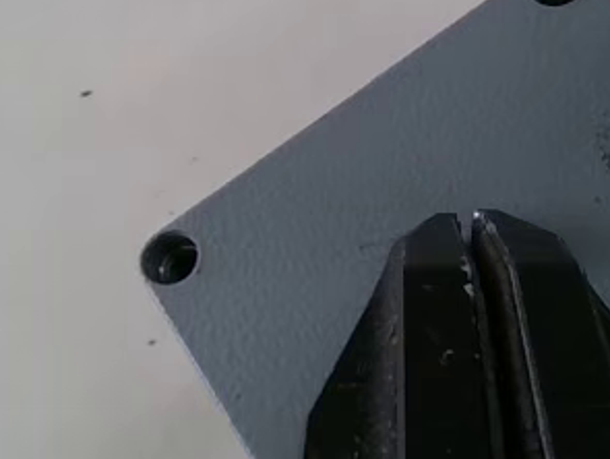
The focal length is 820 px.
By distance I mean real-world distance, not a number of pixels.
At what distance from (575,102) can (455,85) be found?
0.056 feet

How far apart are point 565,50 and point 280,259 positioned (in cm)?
5.0

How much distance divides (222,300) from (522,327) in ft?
0.165

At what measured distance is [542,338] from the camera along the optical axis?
68 mm

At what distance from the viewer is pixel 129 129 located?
187 millimetres

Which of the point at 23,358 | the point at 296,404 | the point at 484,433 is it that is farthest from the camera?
the point at 23,358

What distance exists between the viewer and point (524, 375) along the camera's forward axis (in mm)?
66

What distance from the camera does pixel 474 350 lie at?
0.226 ft

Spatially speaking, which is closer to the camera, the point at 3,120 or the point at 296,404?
the point at 296,404

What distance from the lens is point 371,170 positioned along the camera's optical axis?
0.111 meters

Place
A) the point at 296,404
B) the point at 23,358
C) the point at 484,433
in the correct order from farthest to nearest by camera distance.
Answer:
the point at 23,358, the point at 296,404, the point at 484,433

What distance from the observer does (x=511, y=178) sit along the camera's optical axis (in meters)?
0.107

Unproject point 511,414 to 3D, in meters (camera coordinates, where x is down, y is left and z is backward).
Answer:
(0.015, -0.017, -0.066)

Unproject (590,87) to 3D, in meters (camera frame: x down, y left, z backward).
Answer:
(-0.020, -0.040, -0.109)

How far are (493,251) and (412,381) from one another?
2.4cm

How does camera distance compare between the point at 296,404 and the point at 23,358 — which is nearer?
the point at 296,404

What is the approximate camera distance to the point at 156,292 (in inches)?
4.44

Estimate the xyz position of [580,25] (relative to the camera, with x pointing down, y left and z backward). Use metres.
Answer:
(-0.029, -0.040, -0.112)

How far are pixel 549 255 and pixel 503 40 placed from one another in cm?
4.6

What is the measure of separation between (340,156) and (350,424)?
5.4cm

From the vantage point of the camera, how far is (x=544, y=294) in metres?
0.073

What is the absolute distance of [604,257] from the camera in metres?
0.101
